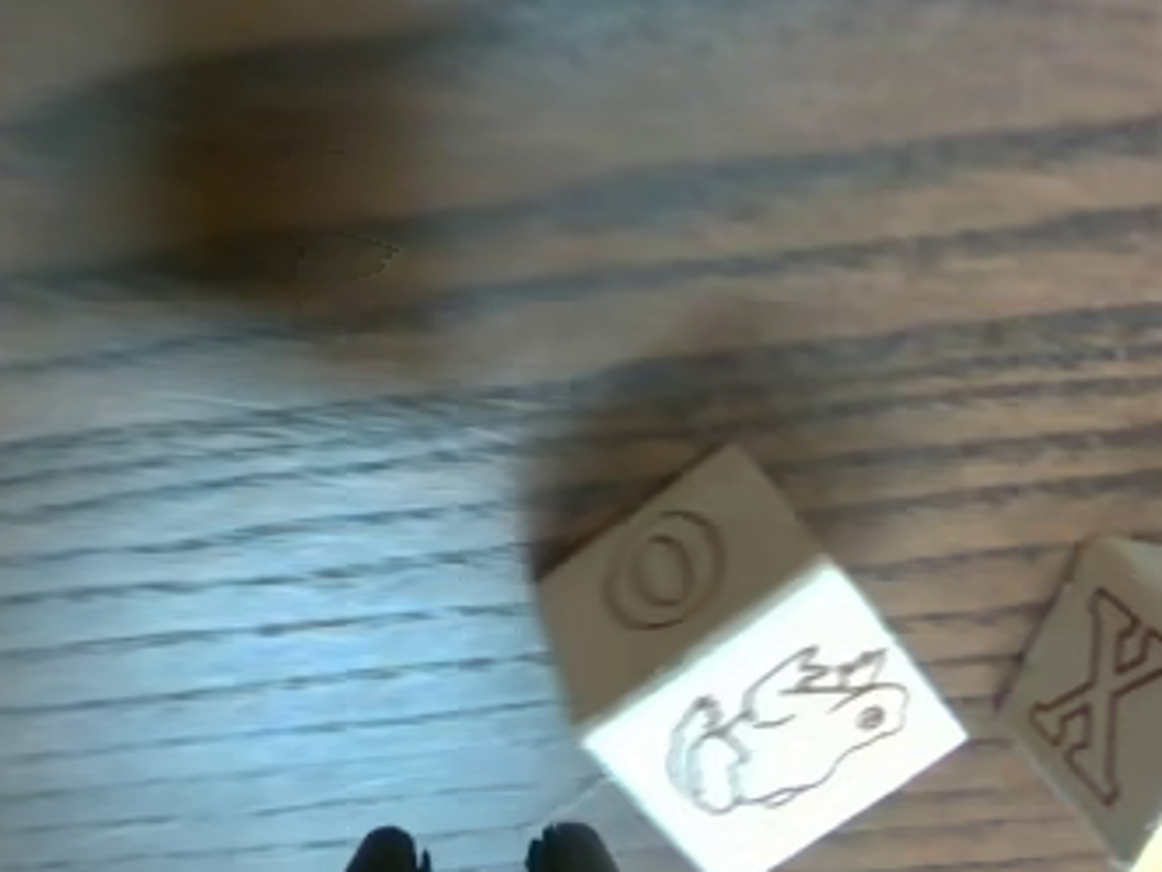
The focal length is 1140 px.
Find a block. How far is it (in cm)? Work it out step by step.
Position in the image: (757, 712)
Endpoints: (619, 522), (836, 824)
Span in the image = sqrt((836 - 619)^2 + (824 - 522)^2) = 372 px
Actual span: about 4.0 cm
Distance from the camera = focal length * actual span / span in the image = 1140 * 4.0 / 372 = 12.3 cm
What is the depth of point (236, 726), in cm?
14.4
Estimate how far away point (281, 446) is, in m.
0.13
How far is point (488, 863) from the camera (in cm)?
15.7
